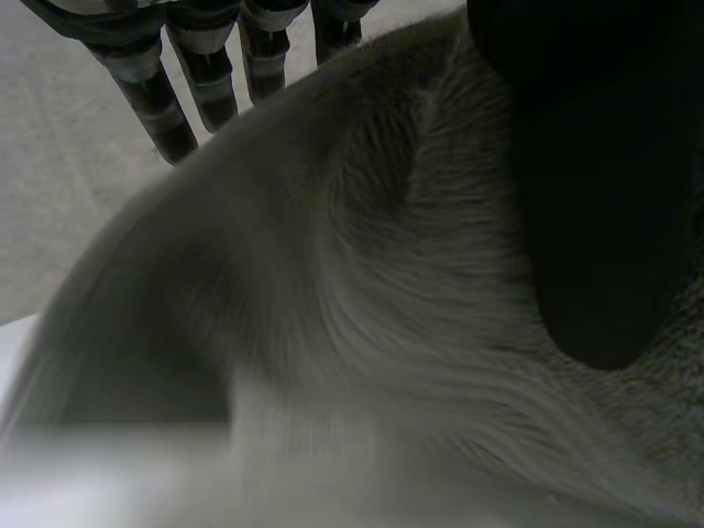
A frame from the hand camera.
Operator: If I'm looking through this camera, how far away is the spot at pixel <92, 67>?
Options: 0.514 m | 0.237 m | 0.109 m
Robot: 0.514 m
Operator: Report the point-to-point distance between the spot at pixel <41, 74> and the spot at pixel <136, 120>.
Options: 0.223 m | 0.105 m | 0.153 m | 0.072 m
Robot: 0.105 m
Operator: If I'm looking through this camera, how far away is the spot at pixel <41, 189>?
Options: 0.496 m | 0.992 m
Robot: 0.496 m
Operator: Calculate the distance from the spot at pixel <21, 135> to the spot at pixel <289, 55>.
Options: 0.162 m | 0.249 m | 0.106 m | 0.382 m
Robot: 0.382 m
